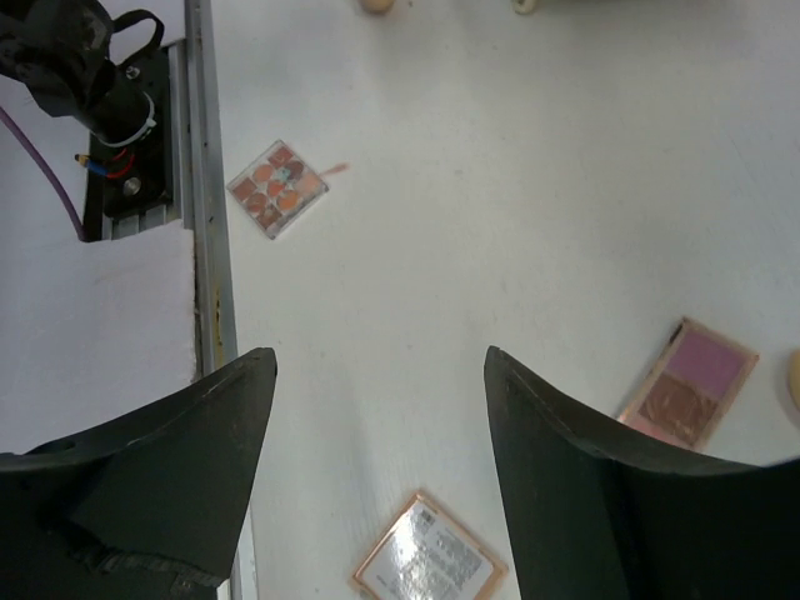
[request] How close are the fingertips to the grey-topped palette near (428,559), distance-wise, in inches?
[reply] 7.7
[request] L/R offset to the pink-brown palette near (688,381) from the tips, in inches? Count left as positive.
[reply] -7.0
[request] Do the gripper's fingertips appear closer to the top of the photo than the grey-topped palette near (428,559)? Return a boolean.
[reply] True
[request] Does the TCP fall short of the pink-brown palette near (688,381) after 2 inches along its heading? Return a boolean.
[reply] True
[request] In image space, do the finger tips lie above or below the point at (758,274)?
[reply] Below
